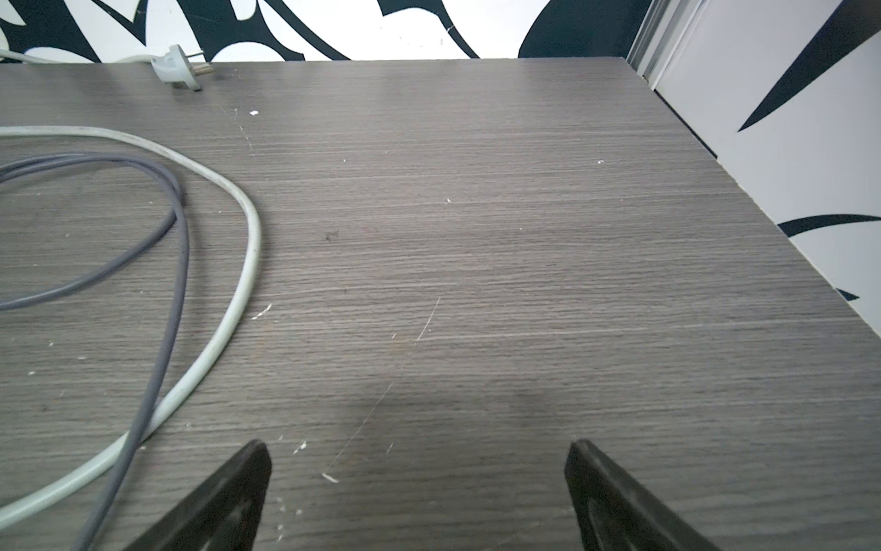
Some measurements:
Q: Are my fingertips within 0.94 meters of the plug at (172, 67)?
(A) No
(B) Yes
A: (B) Yes
